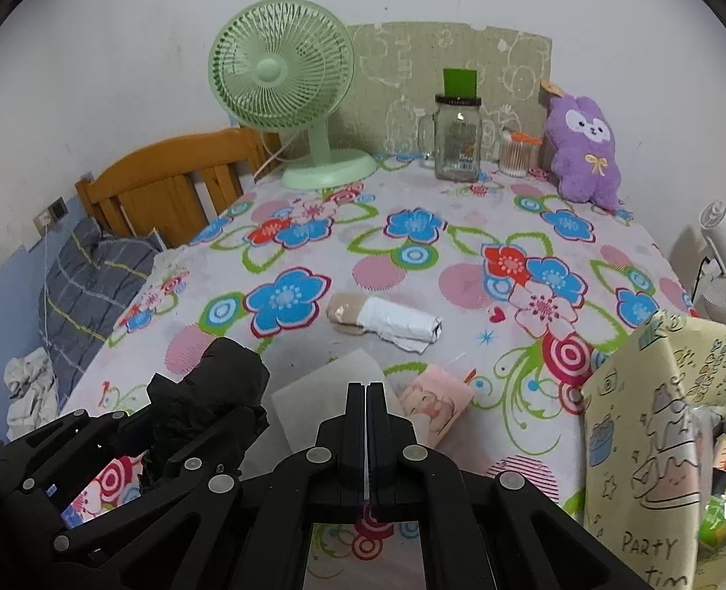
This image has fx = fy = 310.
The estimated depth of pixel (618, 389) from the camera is 12.3 centimetres.
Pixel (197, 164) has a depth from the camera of 65.4 centimetres.
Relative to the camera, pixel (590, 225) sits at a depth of 34.6 centimetres.
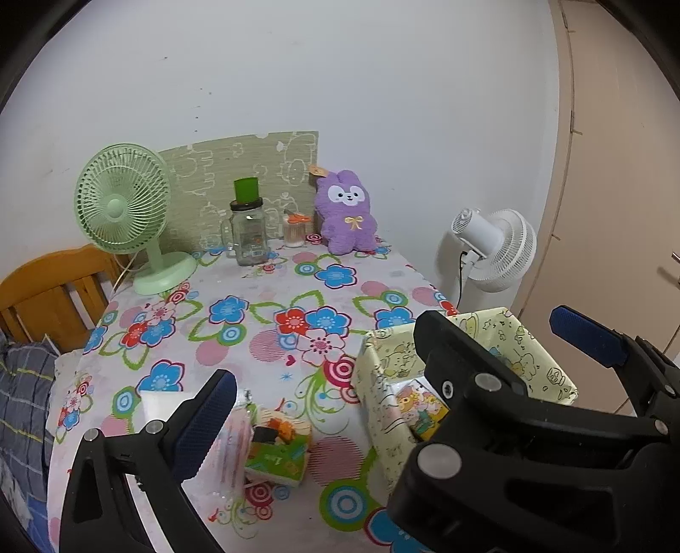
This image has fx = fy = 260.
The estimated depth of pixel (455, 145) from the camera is 67.8 centimetres.
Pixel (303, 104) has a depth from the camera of 50.4 centimetres.
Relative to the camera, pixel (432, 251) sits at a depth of 88.8 centimetres.
